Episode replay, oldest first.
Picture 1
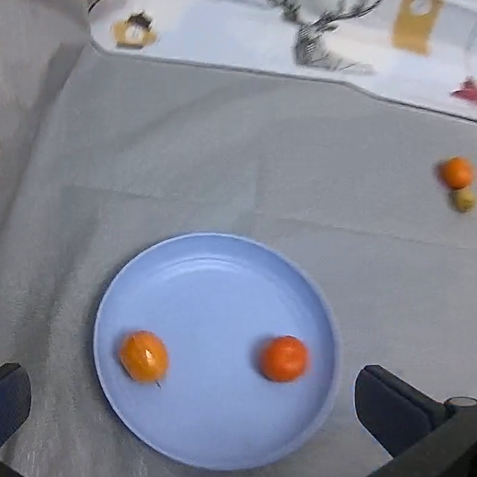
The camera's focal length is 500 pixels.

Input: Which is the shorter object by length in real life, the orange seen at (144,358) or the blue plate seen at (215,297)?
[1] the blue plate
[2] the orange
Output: 2
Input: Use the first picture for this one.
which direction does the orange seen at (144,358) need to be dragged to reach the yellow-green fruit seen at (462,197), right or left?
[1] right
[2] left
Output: 1
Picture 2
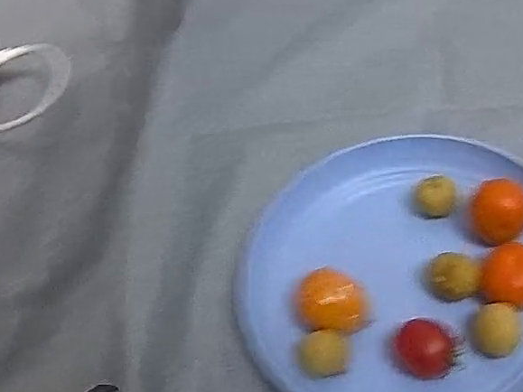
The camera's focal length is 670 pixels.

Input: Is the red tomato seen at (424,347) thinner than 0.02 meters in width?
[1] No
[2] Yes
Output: 1
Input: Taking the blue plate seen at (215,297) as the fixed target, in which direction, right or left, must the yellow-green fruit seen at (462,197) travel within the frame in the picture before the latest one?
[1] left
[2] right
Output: 1
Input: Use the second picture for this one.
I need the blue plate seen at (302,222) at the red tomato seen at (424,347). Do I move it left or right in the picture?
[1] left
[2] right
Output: 2
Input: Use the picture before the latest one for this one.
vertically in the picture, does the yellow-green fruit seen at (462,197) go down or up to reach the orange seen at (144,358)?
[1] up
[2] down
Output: 2
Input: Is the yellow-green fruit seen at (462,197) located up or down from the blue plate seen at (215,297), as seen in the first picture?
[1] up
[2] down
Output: 1
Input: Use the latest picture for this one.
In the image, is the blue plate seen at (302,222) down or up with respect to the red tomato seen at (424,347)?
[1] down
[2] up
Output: 2
